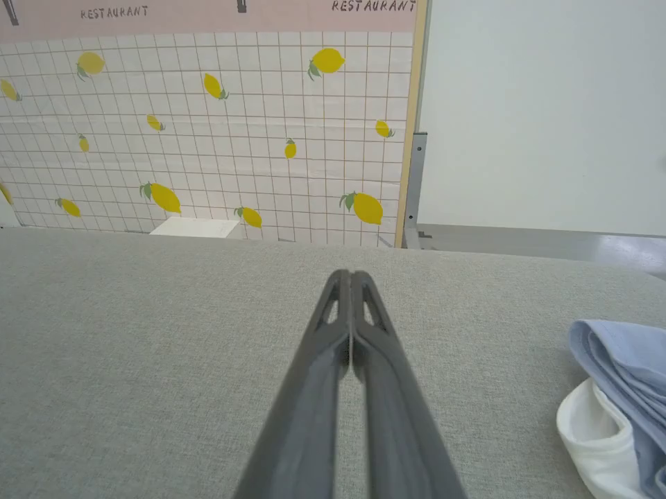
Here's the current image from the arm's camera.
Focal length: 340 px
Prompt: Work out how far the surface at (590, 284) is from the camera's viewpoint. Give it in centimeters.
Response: It's about 37.1 centimeters away.

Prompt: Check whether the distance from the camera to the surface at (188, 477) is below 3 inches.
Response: no

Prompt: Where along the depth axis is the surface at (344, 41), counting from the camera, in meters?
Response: Approximately 0.731 meters.

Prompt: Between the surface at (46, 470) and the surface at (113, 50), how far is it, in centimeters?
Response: Around 91.7 centimeters.

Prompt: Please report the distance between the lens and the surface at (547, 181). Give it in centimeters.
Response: It's roughly 98.4 centimeters from the lens.

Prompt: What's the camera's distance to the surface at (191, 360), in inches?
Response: Close to 10.8 inches.

